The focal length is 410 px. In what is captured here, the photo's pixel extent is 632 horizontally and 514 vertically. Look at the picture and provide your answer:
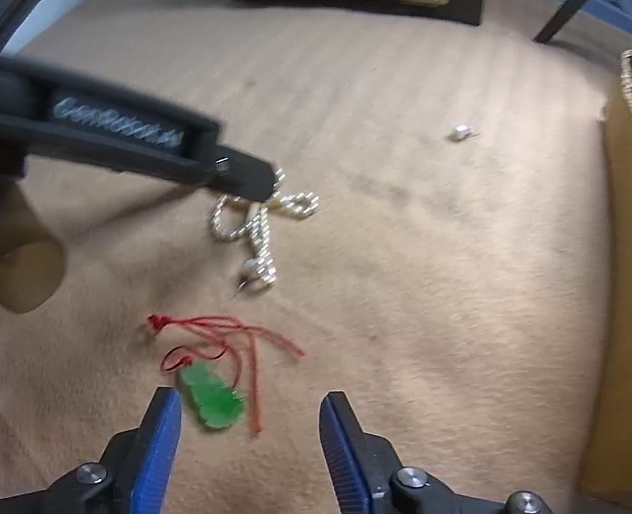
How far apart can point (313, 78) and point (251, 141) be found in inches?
2.87

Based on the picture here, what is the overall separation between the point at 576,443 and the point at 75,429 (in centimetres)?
22.1

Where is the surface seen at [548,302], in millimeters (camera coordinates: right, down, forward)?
(110, 18, 167)

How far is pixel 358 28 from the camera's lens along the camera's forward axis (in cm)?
30.1

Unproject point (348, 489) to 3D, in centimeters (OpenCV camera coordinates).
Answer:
(0.9, 5.2, 8.1)

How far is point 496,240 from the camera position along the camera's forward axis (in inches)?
7.29

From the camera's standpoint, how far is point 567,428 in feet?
0.448

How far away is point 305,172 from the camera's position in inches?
8.42

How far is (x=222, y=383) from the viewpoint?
156 millimetres

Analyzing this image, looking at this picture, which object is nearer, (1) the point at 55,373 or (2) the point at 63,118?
(2) the point at 63,118

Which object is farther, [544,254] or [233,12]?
[233,12]

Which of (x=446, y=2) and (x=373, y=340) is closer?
(x=373, y=340)

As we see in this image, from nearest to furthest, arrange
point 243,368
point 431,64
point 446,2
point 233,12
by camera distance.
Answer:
point 243,368 → point 431,64 → point 446,2 → point 233,12

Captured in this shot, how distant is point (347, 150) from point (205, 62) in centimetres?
15.5

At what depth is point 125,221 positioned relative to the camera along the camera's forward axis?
20.6 cm

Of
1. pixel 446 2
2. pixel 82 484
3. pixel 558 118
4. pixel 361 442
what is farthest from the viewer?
pixel 446 2

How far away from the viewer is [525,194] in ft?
0.654

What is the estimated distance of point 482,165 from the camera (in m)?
0.211

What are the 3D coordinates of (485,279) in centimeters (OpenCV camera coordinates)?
(7.8, 0.9, 17.5)

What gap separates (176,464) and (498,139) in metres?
0.242

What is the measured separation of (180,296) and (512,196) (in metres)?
0.178

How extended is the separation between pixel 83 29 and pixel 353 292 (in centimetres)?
45.4

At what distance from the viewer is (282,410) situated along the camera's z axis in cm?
15.0
